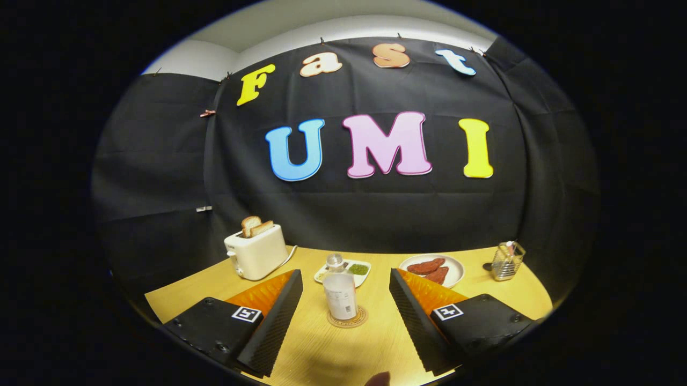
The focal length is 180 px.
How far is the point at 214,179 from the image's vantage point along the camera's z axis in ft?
2.94

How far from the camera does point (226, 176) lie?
866mm

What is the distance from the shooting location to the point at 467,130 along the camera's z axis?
1.774ft

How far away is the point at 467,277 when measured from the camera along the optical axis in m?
0.36

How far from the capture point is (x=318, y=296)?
378 millimetres

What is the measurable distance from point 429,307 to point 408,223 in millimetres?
624

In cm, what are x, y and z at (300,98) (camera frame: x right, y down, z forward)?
(-22.6, -55.5, 69.0)

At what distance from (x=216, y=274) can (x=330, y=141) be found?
0.81m

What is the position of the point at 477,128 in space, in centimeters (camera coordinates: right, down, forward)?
(54.3, -34.0, 52.6)

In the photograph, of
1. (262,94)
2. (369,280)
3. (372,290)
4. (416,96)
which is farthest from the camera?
(262,94)

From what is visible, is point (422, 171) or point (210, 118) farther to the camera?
point (210, 118)

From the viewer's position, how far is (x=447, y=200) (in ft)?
2.01

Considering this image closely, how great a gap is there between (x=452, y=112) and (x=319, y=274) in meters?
0.85

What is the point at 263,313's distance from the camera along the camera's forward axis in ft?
0.23

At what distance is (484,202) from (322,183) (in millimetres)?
700

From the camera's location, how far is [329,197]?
2.392ft

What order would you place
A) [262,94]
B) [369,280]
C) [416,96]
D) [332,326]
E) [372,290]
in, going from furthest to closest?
[262,94]
[416,96]
[369,280]
[372,290]
[332,326]

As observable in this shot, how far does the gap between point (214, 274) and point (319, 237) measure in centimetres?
52.1

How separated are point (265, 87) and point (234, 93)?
12.05 inches

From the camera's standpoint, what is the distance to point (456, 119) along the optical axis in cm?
54.6

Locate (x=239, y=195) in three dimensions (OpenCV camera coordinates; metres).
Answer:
(-0.606, -0.025, 0.859)

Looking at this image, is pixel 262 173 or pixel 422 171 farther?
pixel 262 173

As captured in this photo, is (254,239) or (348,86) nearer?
(254,239)
